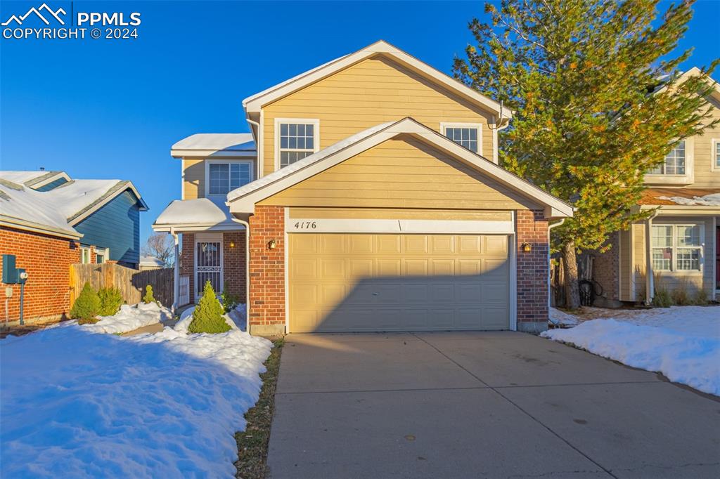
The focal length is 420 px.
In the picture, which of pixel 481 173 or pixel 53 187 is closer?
pixel 481 173

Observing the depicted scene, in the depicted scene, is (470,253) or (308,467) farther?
(470,253)

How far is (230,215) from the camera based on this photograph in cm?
1316

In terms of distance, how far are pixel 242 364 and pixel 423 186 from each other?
5.31 metres

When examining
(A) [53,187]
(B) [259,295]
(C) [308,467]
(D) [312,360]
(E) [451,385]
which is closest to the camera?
(C) [308,467]

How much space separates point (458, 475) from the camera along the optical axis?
3.37 meters

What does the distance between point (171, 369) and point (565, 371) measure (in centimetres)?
562

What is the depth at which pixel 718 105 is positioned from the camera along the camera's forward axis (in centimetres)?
1519

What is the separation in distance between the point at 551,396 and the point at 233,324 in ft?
21.2

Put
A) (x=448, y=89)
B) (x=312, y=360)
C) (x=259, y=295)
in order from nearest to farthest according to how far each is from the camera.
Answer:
(x=312, y=360) → (x=259, y=295) → (x=448, y=89)

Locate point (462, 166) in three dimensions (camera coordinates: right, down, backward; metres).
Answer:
(2.27, -1.62, -9.42)

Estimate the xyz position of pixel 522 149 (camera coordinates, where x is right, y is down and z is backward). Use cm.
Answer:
(512, -286, -1341)

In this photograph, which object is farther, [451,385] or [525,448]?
[451,385]

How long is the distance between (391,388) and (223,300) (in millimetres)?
6372

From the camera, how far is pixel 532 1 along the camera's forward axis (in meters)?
13.8

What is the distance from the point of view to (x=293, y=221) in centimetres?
896

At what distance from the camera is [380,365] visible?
6.56 m

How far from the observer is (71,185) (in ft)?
67.1

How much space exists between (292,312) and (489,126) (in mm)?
7831

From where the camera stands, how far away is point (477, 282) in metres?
9.50

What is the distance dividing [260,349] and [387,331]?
2962mm

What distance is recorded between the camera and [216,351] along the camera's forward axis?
6777 mm

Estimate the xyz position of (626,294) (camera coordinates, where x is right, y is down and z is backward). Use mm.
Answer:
(8746, 1814, -13938)
